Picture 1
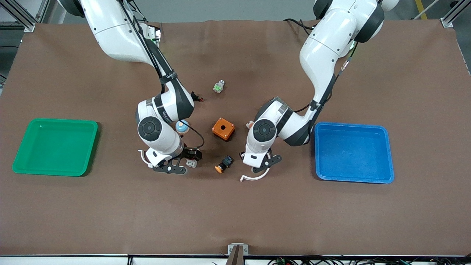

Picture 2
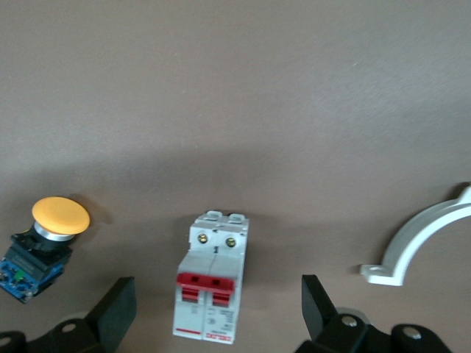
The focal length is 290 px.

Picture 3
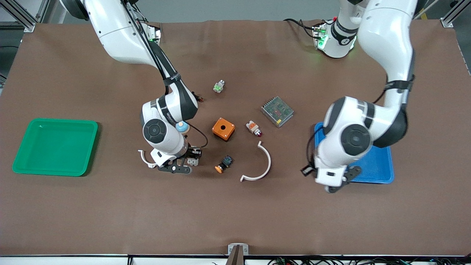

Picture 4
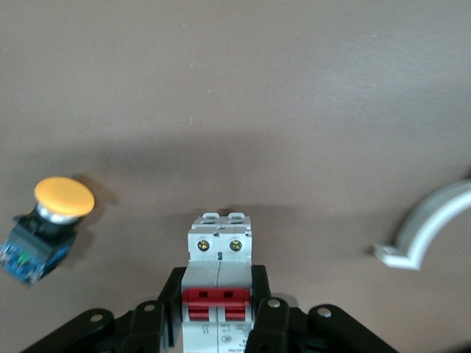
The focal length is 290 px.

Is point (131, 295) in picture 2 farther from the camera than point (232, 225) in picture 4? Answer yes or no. No
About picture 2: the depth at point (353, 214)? 21.1 centimeters
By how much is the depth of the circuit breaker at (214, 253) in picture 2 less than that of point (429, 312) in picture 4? 3.7 centimeters
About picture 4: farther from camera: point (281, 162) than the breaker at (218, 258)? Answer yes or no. Yes
